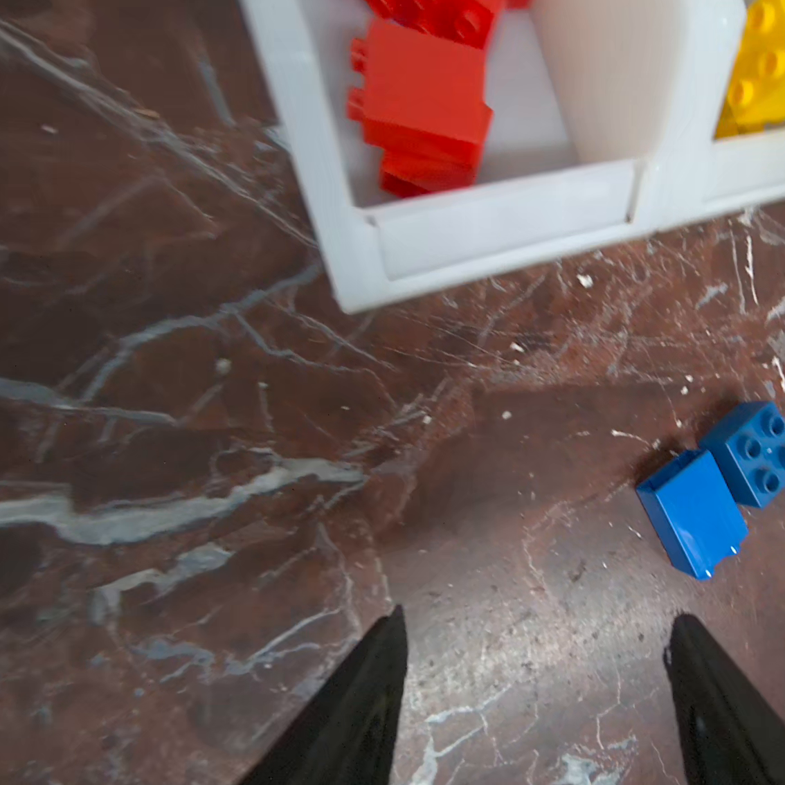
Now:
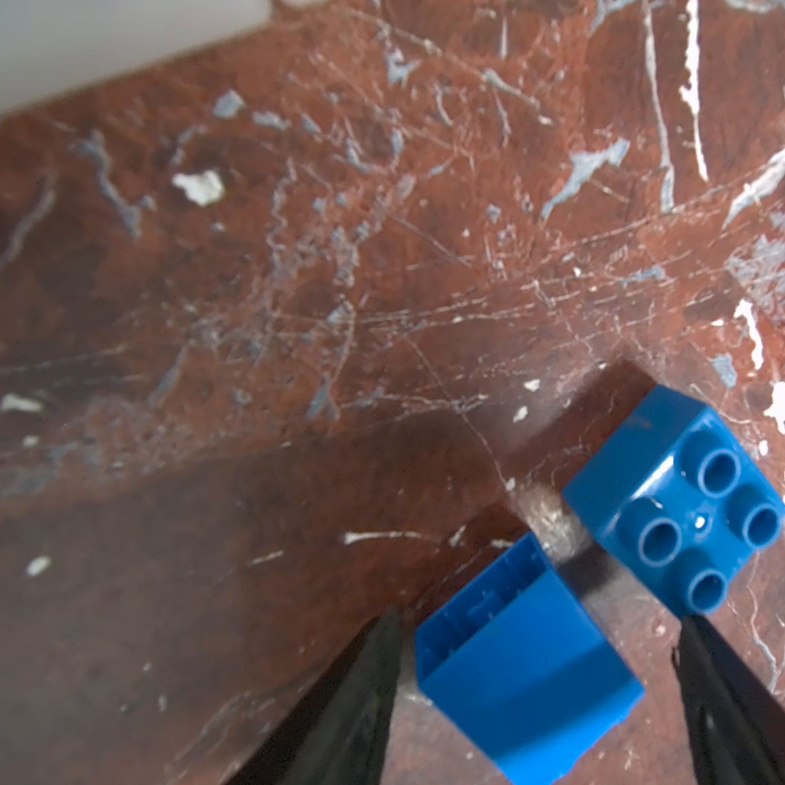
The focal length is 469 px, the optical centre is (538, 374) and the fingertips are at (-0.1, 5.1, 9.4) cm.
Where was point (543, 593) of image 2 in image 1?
[700, 463]
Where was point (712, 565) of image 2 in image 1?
[774, 471]
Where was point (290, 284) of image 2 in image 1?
[607, 319]
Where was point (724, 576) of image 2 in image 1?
[780, 479]
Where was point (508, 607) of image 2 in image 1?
[689, 464]
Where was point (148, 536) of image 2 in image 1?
[544, 412]
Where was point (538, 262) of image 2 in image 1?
[693, 326]
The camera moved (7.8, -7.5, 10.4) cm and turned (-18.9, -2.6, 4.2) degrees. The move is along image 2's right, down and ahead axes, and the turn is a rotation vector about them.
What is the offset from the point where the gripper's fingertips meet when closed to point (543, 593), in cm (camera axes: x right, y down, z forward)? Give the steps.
In image 1: (700, 463)
Lens distortion: small
Without the rotation = (700, 463) rotated by (18.9, 2.6, -4.2) degrees = (724, 294)
Disparity in y = 294 - 593 = -299 px
Pixels from centre = 294 - 374 = -80 px
Depth = (focal length · move down - pixels from centre · move ahead) / disparity = (469 · (-7.5) - (-80) · 10.4) / (-299) = (-3517.5 - (-832)) / (-299) = -2685.5 / (-299) = 9.0 cm
Right of the camera ≈ 0.1 cm
Down from the camera ≈ 3.9 cm
Offset = (right, down, depth) - fingertips = (0.1, 3.9, 9.0) - (-0.1, 5.1, 9.4) = (0.2, -1.2, -0.4) cm
Between the fingers? maybe
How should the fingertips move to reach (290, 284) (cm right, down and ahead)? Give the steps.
In image 1: (607, 319)
Lens distortion: small
Without the rotation = (607, 319) rotated by (18.9, 2.6, -4.2) degrees = (627, 142)
Disparity in x = 627 - 290 = 337 px
Pixels from centre = 627 - 538 = 89 px
Depth = (focal length · move right - pixels from centre · move ahead) / disparity = (469 · 7.8 - 89 · 10.4) / 337 = (3658.2 - 925.6) / 337 = 2732.6 / 337 = 8.1 cm
Right of the camera = (x - centre x) · depth / focal length = (290 - 538) · 8.1 / 469 = -4.3 cm
Down from the camera = (y - centre y) · depth / focal length = (284 - 374) · 8.1 / 469 = -1.6 cm
Offset = (right, down, depth) - fingertips = (-4.3, -1.6, 8.1) - (-0.1, 5.1, 9.4) = (-4.2, -6.7, -1.3) cm
Between the fingers? no
